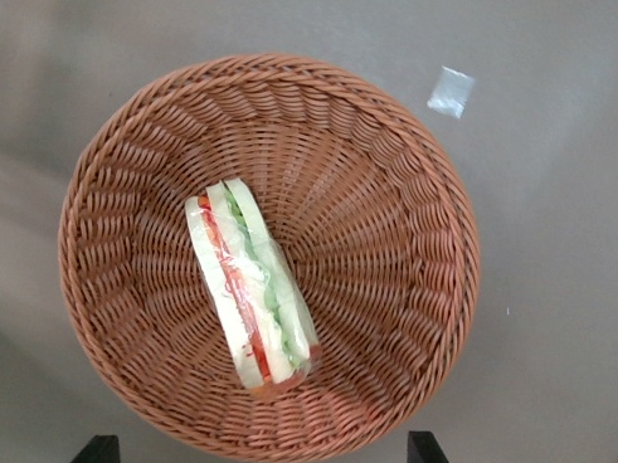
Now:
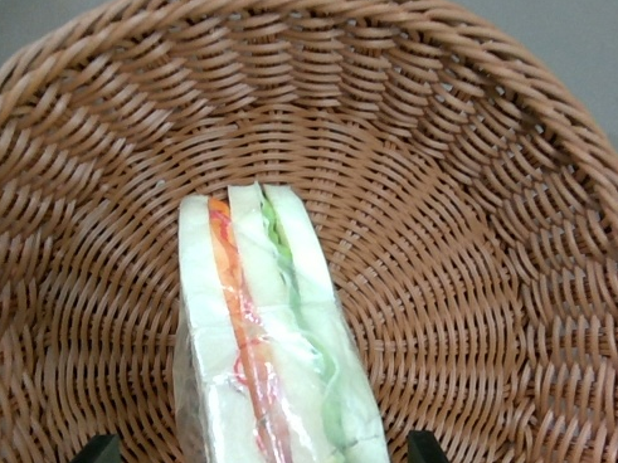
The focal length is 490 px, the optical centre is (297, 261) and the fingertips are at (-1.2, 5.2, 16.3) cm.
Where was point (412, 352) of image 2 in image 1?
[338, 248]
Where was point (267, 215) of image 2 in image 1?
[229, 200]
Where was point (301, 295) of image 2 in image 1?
[252, 241]
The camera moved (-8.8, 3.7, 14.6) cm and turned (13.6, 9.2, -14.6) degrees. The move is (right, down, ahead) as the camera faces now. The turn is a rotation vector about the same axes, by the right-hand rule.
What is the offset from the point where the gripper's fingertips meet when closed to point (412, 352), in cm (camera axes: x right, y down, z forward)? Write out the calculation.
Same point in image 1: (338, 248)
Lens distortion: small
With the camera's turn undone = (338, 248) rotated by (-13.6, -9.2, 14.6) degrees = (247, 366)
Parallax in x = 247 - 412 = -165 px
Pixels from centre = 247 - 297 = -50 px
Depth = (focal length × move right - pixels from centre × move ahead) / parallax = (490 × (-8.8) - (-50) × 14.6) / (-165) = (-4312 - (-730)) / (-165) = -3582 / (-165) = 21.7 cm
Right of the camera = (x - centre x) × depth / focal length = (412 - 297) × 21.7 / 490 = 5.1 cm
Down from the camera = (y - centre y) × depth / focal length = (352 - 261) × 21.7 / 490 = 4.0 cm
Offset = (right, down, depth) - fingertips = (5.1, 4.0, 21.7) - (-1.2, 5.2, 16.3) = (6.3, -1.2, 5.4) cm
Between the fingers? no
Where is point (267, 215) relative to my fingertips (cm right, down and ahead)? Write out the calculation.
Same point in image 1: (229, 200)
Lens distortion: small
With the camera's turn undone = (229, 200) rotated by (-13.6, -9.2, 14.6) degrees = (151, 290)
Parallax in x = 151 - 267 = -116 px
Pixels from centre = 151 - 297 = -146 px
Depth = (focal length × move right - pixels from centre × move ahead) / parallax = (490 × (-8.8) - (-146) × 14.6) / (-116) = (-4312 - (-2131.6)) / (-116) = -2180.4 / (-116) = 18.8 cm
Right of the camera = (x - centre x) × depth / focal length = (267 - 297) × 18.8 / 490 = -1.2 cm
Down from the camera = (y - centre y) × depth / focal length = (215 - 261) × 18.8 / 490 = -1.8 cm
Offset = (right, down, depth) - fingertips = (-1.2, -1.8, 18.8) - (-1.2, 5.2, 16.3) = (0.0, -7.0, 2.5) cm
Between the fingers? no
